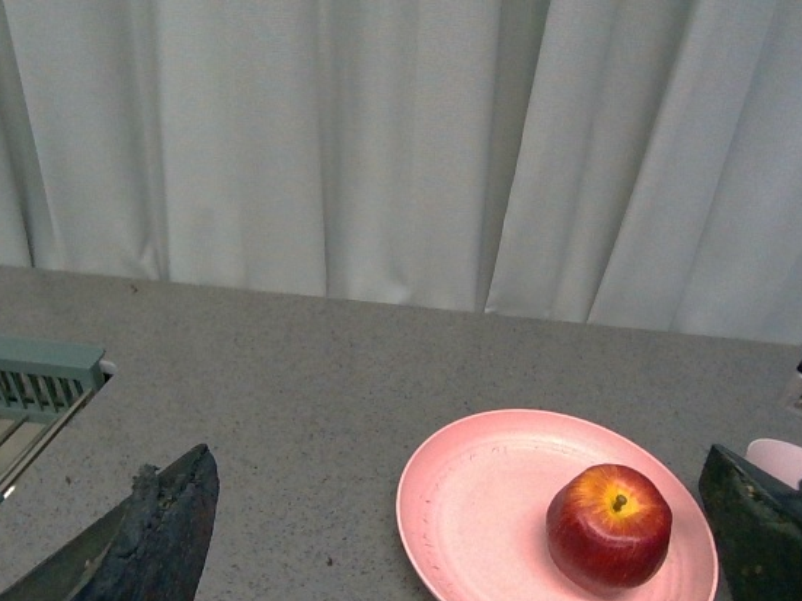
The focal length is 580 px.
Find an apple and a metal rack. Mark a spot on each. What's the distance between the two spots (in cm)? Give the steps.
Apple: pixel (610, 526), depth ~ 36.2 cm
Metal rack: pixel (8, 384), depth ~ 63.3 cm
Offset in the image plane ~ 56.7 cm
Depth offset = 63.3 - 36.2 = 27.1 cm
Total distance = sqrt(offset in the image plane**2 + depth offset**2) = sqrt(56.7**2 + 27.1**2) = 62.8 cm
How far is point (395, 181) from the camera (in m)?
0.658
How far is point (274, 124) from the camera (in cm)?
63.4
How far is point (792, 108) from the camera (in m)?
0.569
